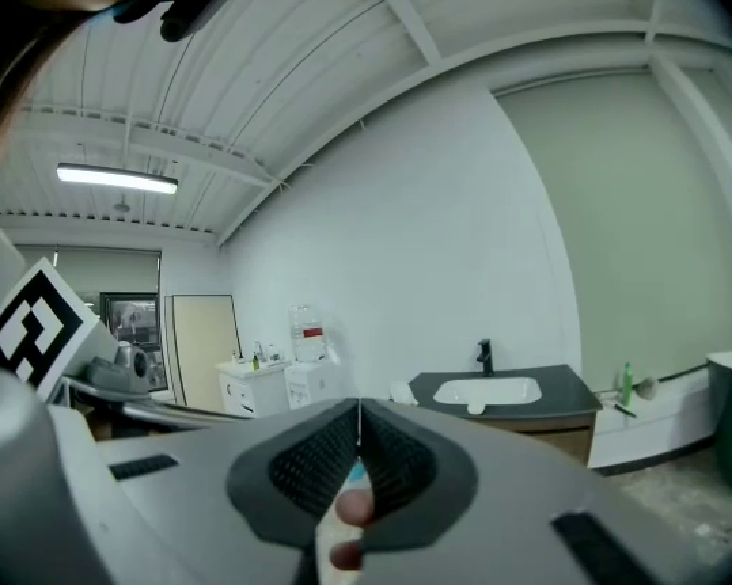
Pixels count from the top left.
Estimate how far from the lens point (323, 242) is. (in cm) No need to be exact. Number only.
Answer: 159
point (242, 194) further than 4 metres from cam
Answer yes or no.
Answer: no
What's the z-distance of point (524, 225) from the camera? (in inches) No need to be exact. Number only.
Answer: 33
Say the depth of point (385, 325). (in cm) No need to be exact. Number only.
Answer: 127
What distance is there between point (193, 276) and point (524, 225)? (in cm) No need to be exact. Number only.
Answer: 372
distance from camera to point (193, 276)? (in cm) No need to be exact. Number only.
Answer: 249
